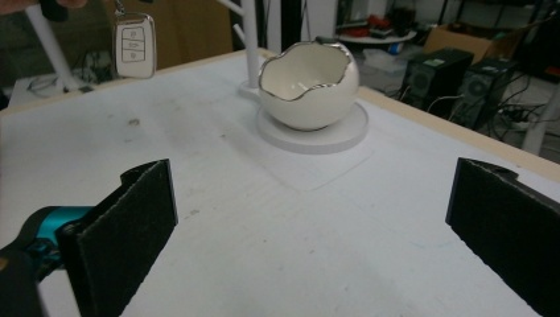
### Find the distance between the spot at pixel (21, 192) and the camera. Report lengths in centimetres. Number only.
33.0

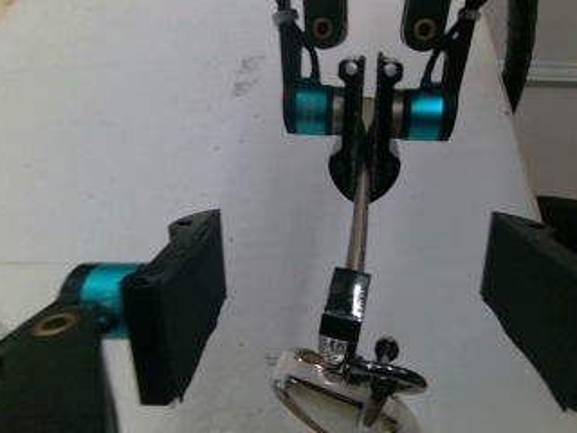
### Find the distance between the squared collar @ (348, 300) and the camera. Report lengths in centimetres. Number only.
9.5

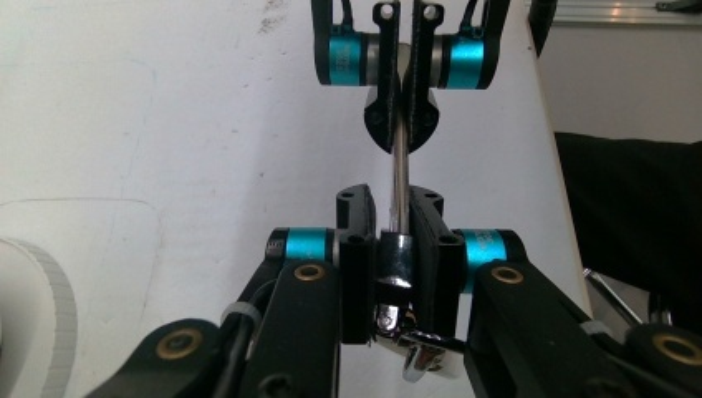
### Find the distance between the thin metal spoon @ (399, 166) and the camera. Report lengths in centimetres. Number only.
10.2

